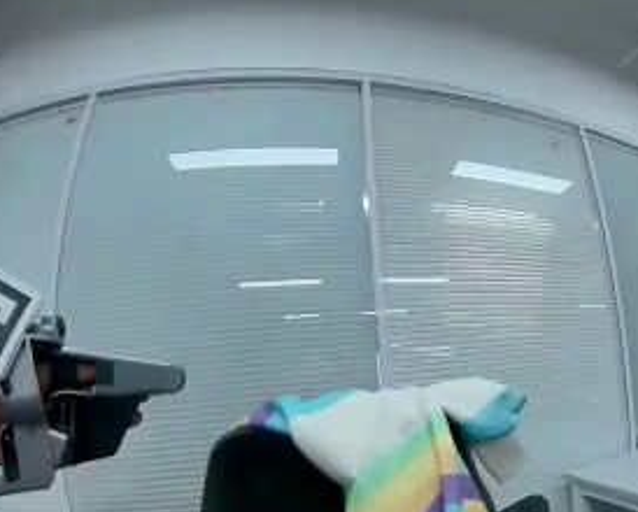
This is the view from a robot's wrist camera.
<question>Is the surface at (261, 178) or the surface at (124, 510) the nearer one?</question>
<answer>the surface at (124, 510)</answer>
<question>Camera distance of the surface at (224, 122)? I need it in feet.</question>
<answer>roughly 4.4 feet</answer>
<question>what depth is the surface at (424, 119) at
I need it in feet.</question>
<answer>roughly 4.6 feet</answer>
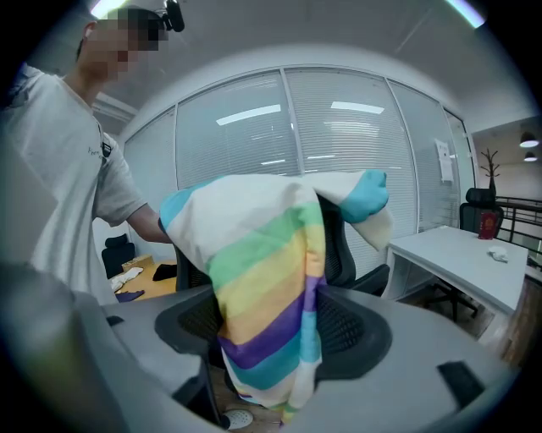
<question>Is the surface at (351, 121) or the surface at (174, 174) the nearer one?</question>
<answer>the surface at (351, 121)</answer>
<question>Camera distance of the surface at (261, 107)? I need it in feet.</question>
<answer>roughly 2.6 feet</answer>
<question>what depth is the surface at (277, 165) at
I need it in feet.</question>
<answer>roughly 2.8 feet</answer>
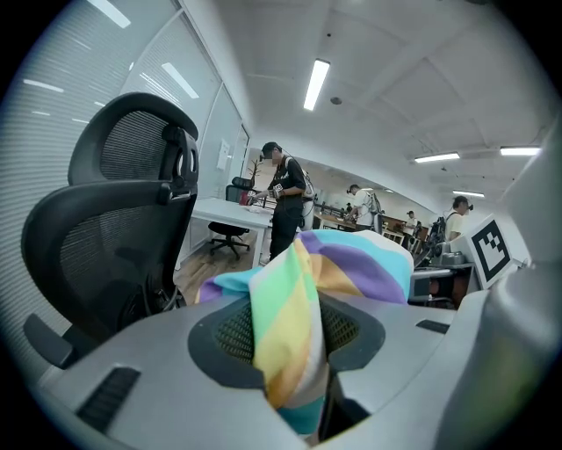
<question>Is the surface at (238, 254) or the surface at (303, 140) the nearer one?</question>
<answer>the surface at (238, 254)</answer>
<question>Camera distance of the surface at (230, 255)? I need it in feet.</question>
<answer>roughly 5.9 feet</answer>
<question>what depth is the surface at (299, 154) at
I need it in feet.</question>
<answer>roughly 10.8 feet</answer>
